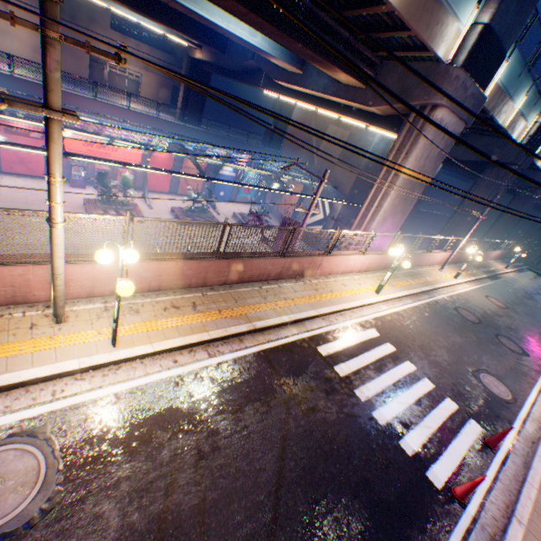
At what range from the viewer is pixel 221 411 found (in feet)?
18.8

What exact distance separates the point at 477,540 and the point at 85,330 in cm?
884

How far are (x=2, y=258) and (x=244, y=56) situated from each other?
80.9 feet

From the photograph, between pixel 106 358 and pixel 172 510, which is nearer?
pixel 172 510

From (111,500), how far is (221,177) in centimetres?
3175

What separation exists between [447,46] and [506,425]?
1428 cm

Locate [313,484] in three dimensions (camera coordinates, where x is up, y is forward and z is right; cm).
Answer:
(-397, 518, 81)

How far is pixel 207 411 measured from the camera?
5.63 m

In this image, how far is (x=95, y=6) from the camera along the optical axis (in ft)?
109

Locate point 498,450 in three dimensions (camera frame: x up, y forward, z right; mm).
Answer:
(-4807, 7466, 6081)

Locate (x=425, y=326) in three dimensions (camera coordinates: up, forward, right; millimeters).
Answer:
(-2404, 12044, 6677)

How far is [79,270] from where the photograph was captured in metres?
6.17

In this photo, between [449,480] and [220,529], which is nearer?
[220,529]

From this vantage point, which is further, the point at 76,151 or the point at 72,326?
the point at 76,151

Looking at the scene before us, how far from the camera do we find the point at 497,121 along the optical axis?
17510 mm

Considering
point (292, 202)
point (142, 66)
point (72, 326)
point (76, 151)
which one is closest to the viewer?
point (72, 326)

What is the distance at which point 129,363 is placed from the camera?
5.90 m

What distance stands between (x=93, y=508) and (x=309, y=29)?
6.29 meters

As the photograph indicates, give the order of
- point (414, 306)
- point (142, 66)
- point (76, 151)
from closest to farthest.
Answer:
point (414, 306)
point (76, 151)
point (142, 66)

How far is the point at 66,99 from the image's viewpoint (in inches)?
841

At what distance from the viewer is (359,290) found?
12.3m

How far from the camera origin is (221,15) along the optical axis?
45.9 feet

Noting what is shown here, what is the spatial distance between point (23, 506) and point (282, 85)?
80.3ft
